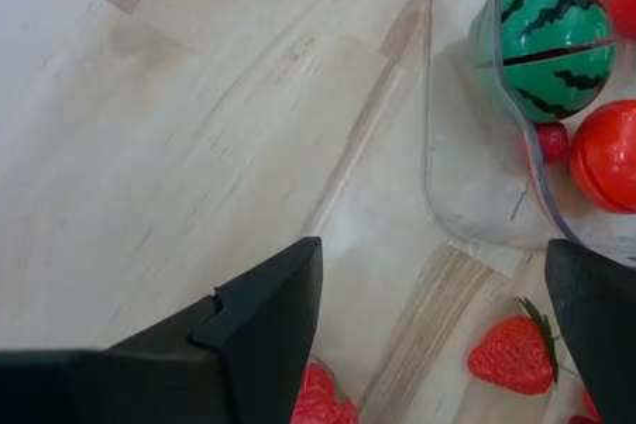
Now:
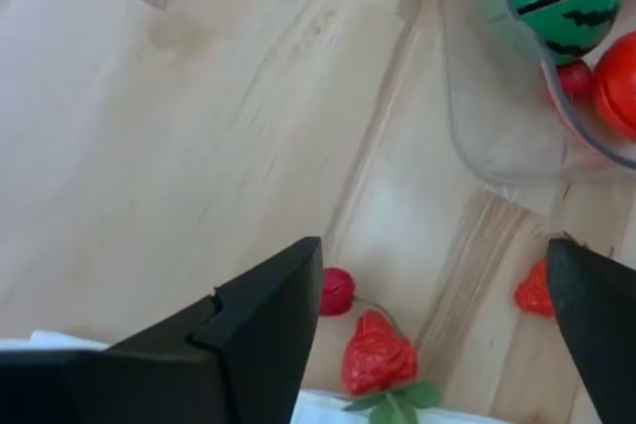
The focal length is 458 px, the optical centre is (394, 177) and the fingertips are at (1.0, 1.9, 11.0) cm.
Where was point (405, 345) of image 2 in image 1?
[346, 408]
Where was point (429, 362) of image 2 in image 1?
out of view
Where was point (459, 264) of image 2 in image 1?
[414, 319]
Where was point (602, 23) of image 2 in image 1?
[591, 88]
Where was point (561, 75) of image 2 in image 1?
[541, 134]
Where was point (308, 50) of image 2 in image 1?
[282, 76]
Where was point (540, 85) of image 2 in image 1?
[519, 141]
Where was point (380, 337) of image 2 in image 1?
[321, 397]
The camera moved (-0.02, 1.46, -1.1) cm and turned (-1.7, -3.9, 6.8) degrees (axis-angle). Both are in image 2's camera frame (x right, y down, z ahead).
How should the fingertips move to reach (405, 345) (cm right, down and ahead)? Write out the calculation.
Same point in image 1: (346, 408)
Lens distortion: small
With the camera's turn undone = (346, 408) rotated by (1.7, 3.9, -6.8) degrees = (404, 393)
Disparity in y = 393 - 345 = 48 px
Pixels from centre = 393 - 177 = 216 px
Depth = (focal length · move down - pixels from centre · move ahead) / disparity = (458 · 1.46 - 216 · (-1.1)) / 48 = (668.68 - (-237.6)) / 48 = 906.28 / 48 = 18.9 cm
Right of the camera = (x - centre x) · depth / focal length = (405 - 394) · 18.9 / 458 = 0.5 cm
Down from the camera = (y - centre y) · depth / focal length = (345 - 177) · 18.9 / 458 = 6.9 cm
From the fingertips = (right, down, depth) - fingertips = (0.5, 6.9, 18.9) - (1.0, 1.9, 11.0) = (-0.5, 5.0, 7.9) cm
If I closed now, would that point be between the fingertips? no
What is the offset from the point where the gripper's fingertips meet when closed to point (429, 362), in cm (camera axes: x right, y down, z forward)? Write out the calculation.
Same point in image 1: out of view, so can't triangulate
Estimated depth ≈ 20.9 cm
Right of the camera = (x - centre x) · depth / focal length = (429 - 394) · 20.9 / 458 = 1.6 cm
Down from the camera = (y - centre y) · depth / focal length = (362 - 177) · 20.9 / 458 = 8.4 cm
From the fingertips = (right, down, depth) - fingertips = (1.6, 8.4, 20.9) - (1.0, 1.9, 11.0) = (0.6, 6.5, 9.9) cm
If I closed now, would that point be between the fingertips? no
